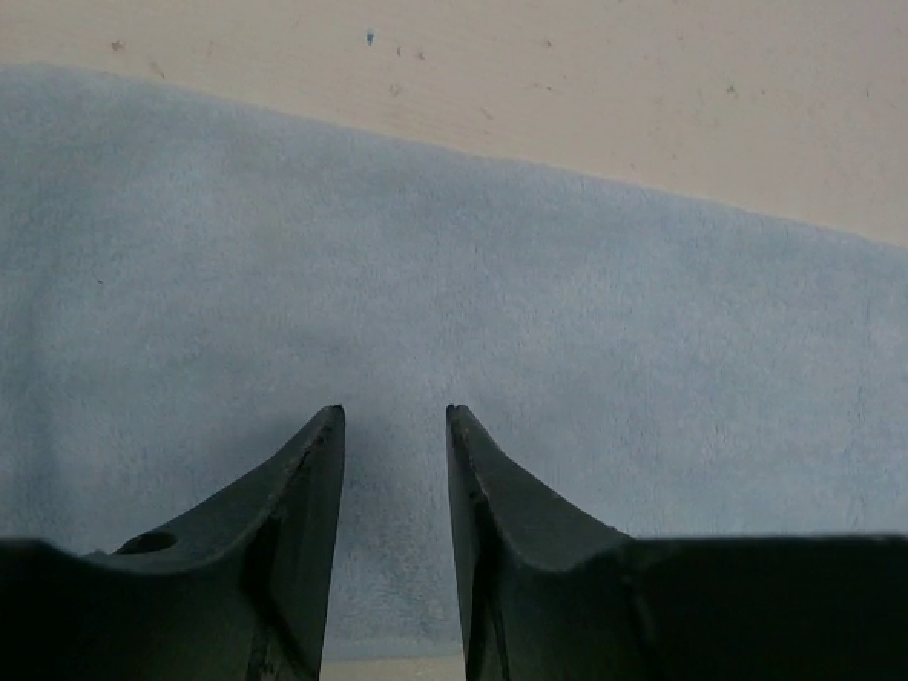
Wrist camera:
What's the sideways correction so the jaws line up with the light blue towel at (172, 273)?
Probably 7 centimetres left.

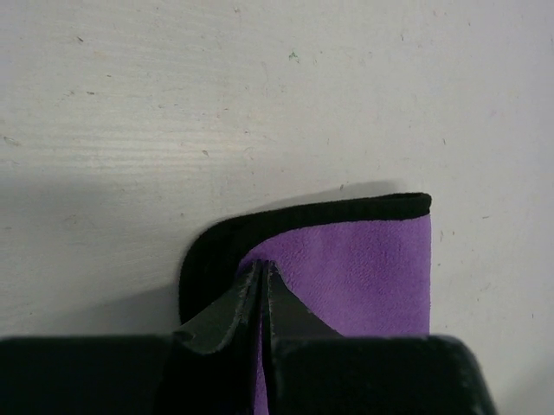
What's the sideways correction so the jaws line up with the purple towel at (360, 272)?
Probably 5 centimetres right.

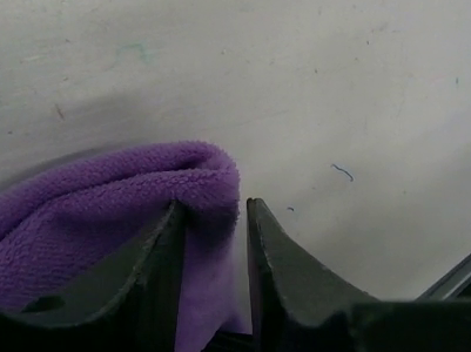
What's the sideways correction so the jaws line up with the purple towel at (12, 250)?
Probably 7 centimetres left.

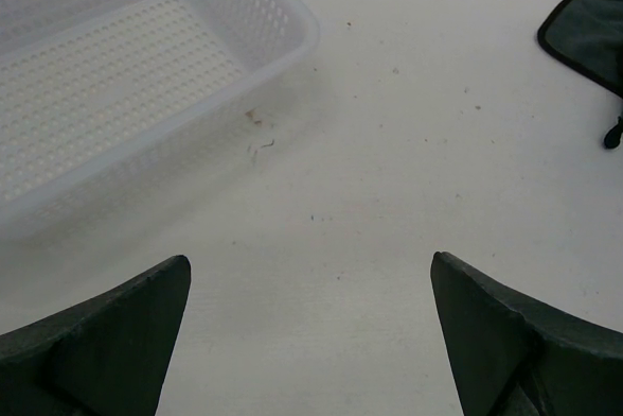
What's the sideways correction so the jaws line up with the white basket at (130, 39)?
Probably 21 centimetres left.

